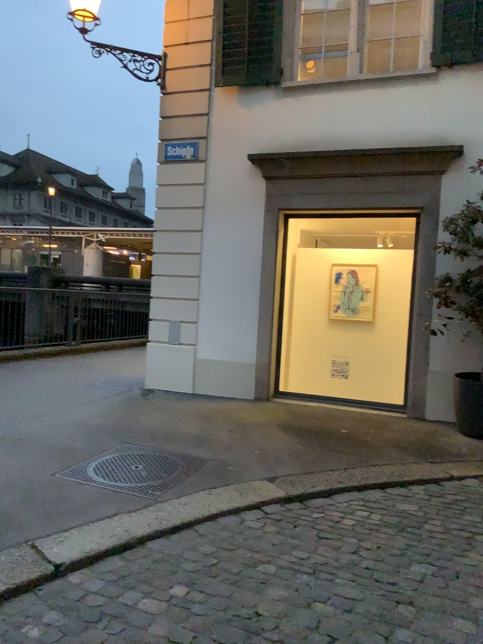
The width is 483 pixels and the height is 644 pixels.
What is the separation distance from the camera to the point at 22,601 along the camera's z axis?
2312 mm

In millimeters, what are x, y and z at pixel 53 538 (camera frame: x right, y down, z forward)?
(-972, 1157, 2762)

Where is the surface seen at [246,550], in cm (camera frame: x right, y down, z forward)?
(3, 121, 273)

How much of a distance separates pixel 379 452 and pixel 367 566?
71.5 inches

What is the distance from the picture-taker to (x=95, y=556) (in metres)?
2.64

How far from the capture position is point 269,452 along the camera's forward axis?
4.23 m

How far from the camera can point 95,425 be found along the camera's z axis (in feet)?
15.4

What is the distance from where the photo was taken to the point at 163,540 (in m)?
2.82

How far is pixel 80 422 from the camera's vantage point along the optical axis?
15.5 ft

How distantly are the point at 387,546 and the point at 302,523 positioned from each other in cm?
49

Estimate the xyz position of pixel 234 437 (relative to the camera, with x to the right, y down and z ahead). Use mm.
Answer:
(-57, 1057, 4590)

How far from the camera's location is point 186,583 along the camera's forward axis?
244 cm

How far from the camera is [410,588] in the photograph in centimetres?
241

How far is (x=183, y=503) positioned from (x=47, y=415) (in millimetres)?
2157

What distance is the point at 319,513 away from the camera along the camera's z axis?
3211 mm
